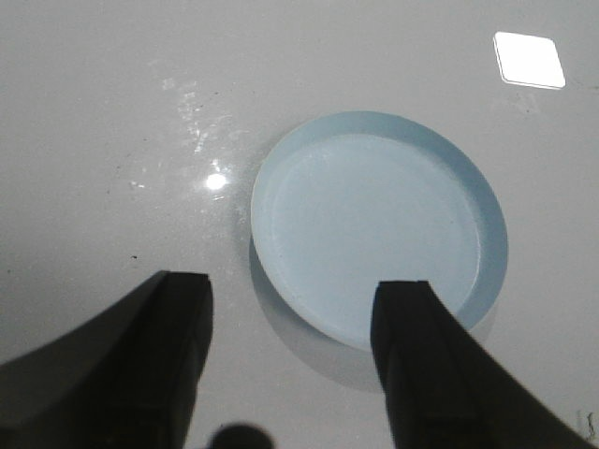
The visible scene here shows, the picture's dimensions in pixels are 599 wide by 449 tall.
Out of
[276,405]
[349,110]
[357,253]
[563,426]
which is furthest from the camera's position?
[349,110]

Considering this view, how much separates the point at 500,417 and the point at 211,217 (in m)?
0.27

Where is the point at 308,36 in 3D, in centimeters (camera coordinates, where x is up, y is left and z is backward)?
(15.4, -0.7, -42.3)

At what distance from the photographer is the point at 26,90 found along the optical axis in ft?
1.15

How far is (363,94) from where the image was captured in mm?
400

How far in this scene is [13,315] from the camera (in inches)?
10.89

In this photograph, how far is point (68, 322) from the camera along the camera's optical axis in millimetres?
279

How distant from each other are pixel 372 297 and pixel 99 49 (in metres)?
0.29

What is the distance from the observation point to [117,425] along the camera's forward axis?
75 millimetres

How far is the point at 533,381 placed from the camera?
0.994 feet

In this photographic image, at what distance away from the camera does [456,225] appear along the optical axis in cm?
35.0

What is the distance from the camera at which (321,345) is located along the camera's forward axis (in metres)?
0.29

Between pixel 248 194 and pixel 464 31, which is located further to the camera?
pixel 464 31

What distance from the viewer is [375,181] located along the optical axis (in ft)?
1.18

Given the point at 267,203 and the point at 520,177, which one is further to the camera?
the point at 520,177

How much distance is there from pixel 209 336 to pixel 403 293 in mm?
48

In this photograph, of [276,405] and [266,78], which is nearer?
[276,405]

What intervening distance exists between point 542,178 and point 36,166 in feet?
1.28

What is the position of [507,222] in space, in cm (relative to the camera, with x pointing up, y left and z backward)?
(-1.4, -16.1, -35.8)

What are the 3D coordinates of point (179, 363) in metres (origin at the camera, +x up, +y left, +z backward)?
(-0.029, 0.022, -0.085)

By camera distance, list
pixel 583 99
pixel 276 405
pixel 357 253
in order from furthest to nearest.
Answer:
pixel 583 99 > pixel 357 253 > pixel 276 405

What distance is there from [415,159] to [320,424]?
0.21m

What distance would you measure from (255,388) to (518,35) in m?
0.42
